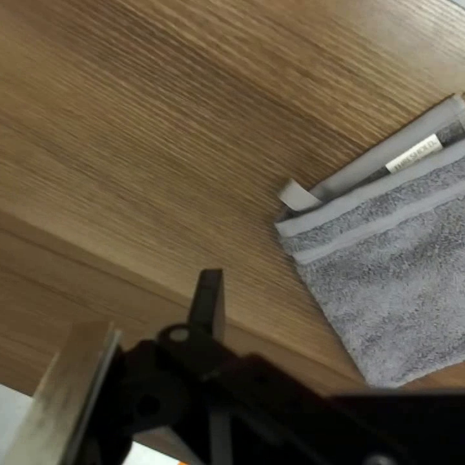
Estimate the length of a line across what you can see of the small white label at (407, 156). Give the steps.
Real size ≈ 4.1 cm
Edge pixels: (386, 167), (439, 140)
Size in the image = √((439 - 386)² + (167 - 140)²) = 59 px
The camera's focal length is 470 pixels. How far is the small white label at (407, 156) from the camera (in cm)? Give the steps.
Depth = focal length × real size / size in the image = 470 × 4.1 / 59 = 32.7 cm
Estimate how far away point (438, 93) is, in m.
0.330
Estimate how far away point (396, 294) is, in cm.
38.7
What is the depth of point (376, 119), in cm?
34.0
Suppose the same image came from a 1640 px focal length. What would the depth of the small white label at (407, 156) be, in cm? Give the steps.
Depth = focal length × real size / size in the image = 1640 × 4.1 / 59 = 114.0 cm
